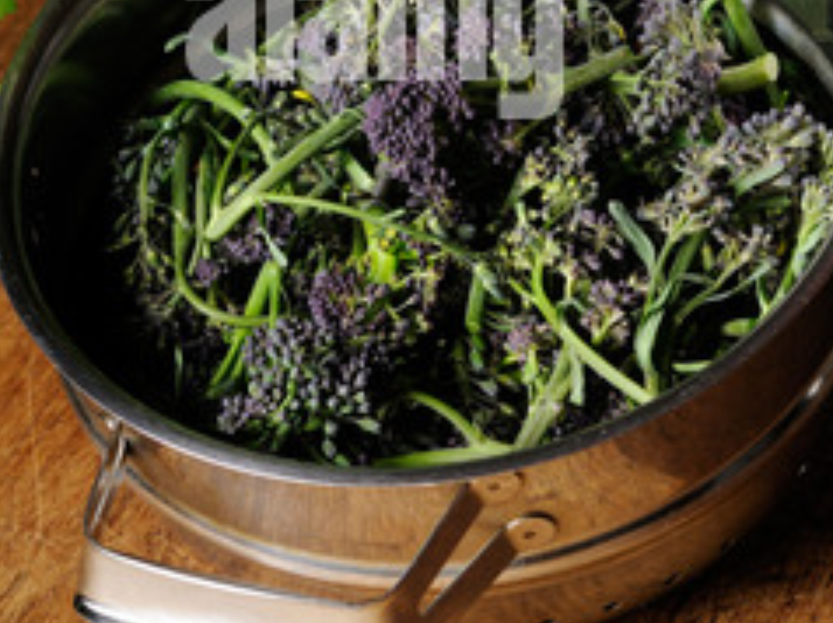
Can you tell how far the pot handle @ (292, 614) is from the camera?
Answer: About 59.5 cm
